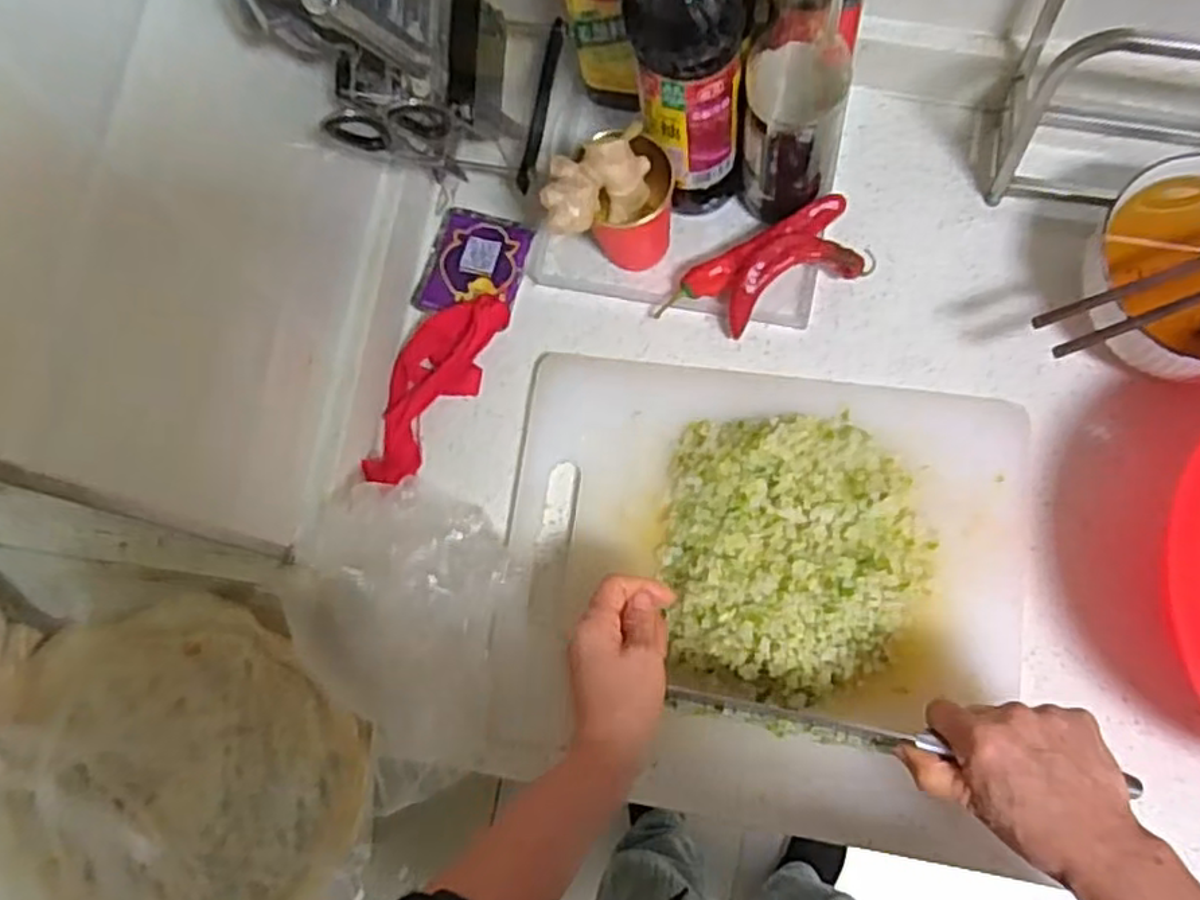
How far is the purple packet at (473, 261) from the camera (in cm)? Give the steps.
Endpoints: (468, 209), (429, 314)
Real span: about 8.8 cm
Span in pixels = sqrt((468 - 429)^2 + (314 - 209)^2) = 112 px
Focal length: about 820 px
Distance from the camera = focal length * real span / span in pixels = 820 * 8.8 / 112 = 64.4 cm
